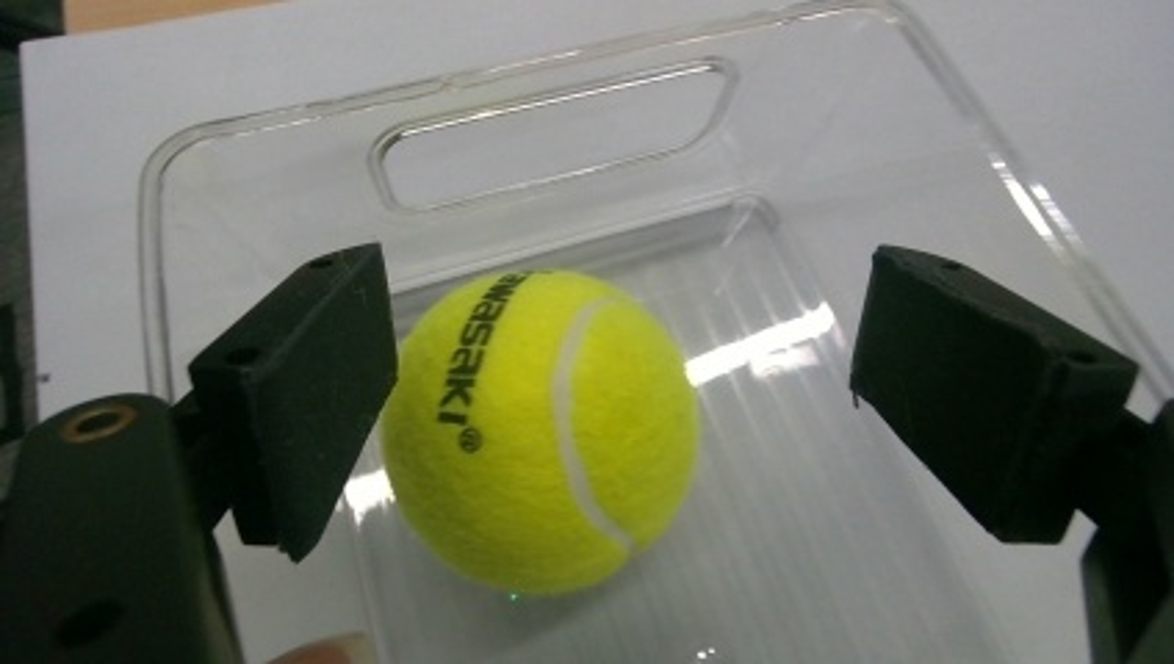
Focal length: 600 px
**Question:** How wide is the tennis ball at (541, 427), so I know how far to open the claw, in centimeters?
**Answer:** 6.2

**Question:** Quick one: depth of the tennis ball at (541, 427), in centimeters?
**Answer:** 10.8

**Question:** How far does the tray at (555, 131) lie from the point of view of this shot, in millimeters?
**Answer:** 206

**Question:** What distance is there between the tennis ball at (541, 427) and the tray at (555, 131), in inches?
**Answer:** 5.1

